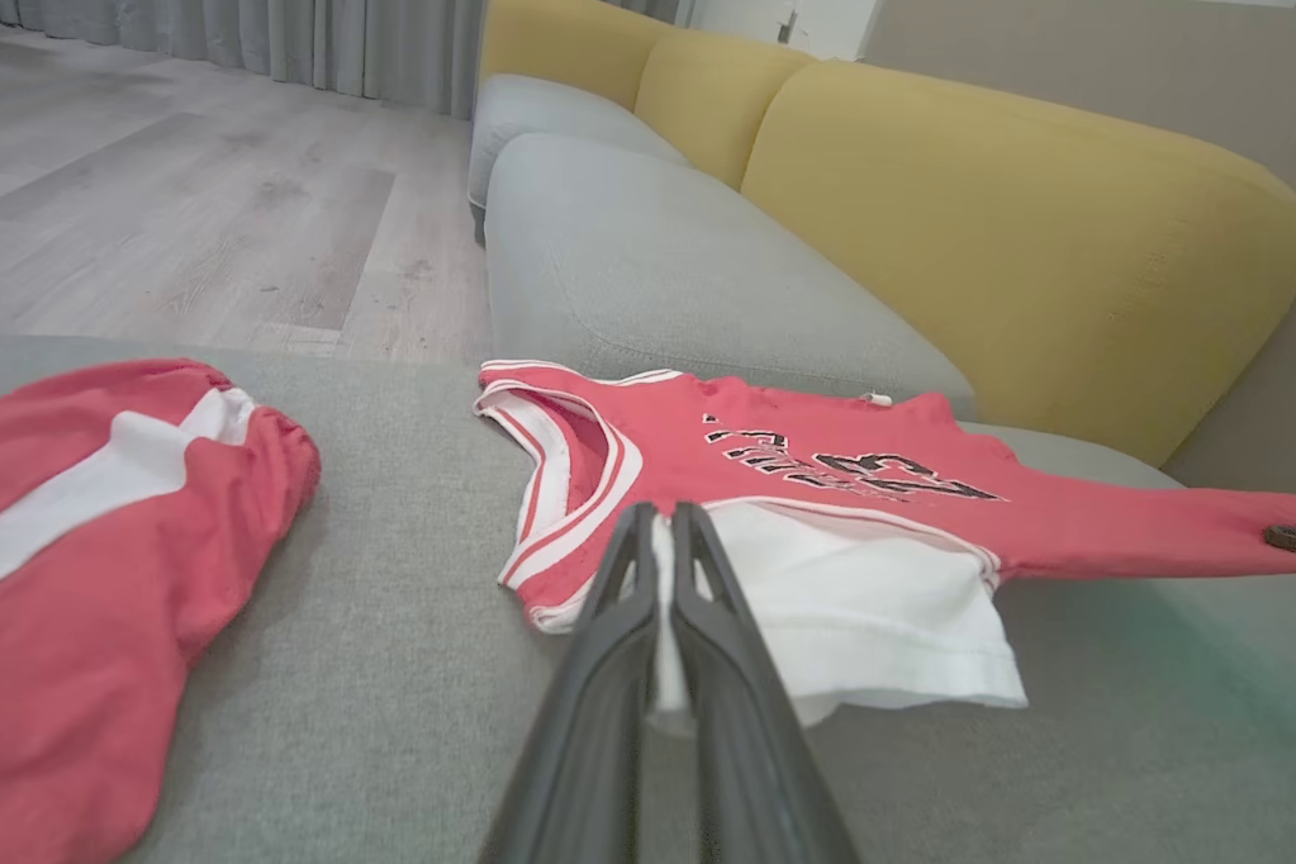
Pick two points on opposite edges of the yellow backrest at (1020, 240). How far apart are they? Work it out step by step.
Real size ≈ 43.3 cm
Opposite edges: (979, 406), (1055, 105)
Apparent size = √((1055 - 979)² + (406 - 105)²) = 310 px
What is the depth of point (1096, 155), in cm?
74.0
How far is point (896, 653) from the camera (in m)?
0.139
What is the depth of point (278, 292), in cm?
117.5
